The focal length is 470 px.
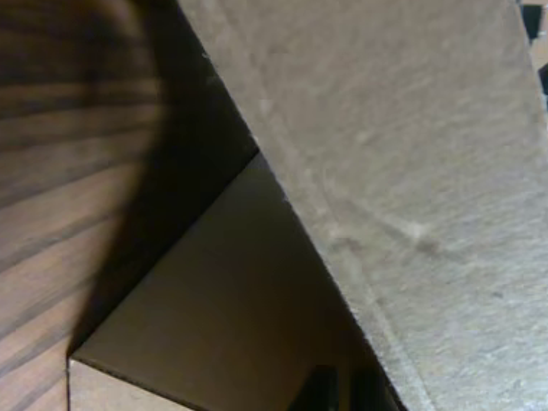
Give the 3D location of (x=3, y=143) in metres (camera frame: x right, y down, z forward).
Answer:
(-0.038, -0.009, 0.072)

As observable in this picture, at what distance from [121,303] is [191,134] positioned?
4.9cm

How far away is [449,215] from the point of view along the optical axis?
60 millimetres

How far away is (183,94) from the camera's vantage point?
12.3 centimetres

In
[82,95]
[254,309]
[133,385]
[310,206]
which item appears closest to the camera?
[310,206]

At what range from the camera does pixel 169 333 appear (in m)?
0.117

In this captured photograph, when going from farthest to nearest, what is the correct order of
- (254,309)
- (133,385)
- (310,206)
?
(254,309), (133,385), (310,206)

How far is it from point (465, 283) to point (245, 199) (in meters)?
0.124

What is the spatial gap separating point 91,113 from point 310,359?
7.1 centimetres

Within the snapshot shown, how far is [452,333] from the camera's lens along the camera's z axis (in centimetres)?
6.9

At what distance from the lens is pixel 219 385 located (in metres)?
0.104

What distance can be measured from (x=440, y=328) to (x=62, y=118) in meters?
0.069

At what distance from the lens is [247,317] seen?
0.405ft

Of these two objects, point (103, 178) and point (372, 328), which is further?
point (103, 178)

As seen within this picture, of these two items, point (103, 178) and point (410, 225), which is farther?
point (103, 178)

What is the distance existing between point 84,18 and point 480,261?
7.1 cm

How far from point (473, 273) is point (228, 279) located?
8.6 centimetres

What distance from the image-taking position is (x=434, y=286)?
0.213ft

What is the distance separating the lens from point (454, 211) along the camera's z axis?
0.195 feet

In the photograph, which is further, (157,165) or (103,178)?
(157,165)

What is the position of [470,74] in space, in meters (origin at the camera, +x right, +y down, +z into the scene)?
(0.022, -0.015, 0.051)

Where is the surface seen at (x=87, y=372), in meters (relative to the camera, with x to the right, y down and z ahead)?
(-0.042, 0.038, 0.112)

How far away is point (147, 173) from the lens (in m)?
0.121
